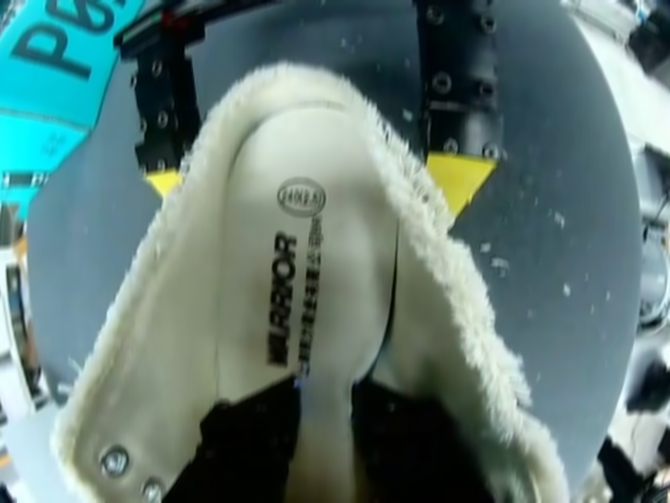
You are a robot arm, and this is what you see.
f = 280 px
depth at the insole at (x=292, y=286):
9.9cm.
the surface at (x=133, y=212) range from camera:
14.7cm.
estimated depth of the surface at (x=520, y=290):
9.8cm.
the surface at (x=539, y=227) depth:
9.6cm.
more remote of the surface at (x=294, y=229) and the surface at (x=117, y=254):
The surface at (x=117, y=254).
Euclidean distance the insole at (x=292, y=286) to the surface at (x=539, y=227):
10.6cm.
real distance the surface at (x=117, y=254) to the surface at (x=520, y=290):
23.8cm.
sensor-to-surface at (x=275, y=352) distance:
9.9cm.
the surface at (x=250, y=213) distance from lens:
10.0cm.
